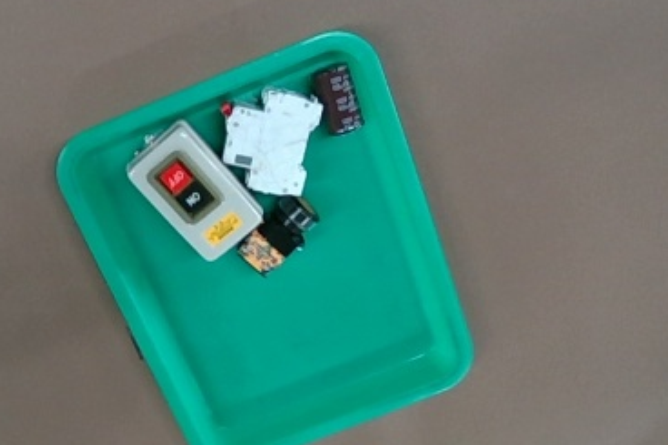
How far does the tray lie from the point of view of this shot?
A) 30 cm
B) 64 cm
B) 64 cm

What's the minimum gripper opening that fits around the tray?
A) 26 cm
B) 15 cm
A) 26 cm

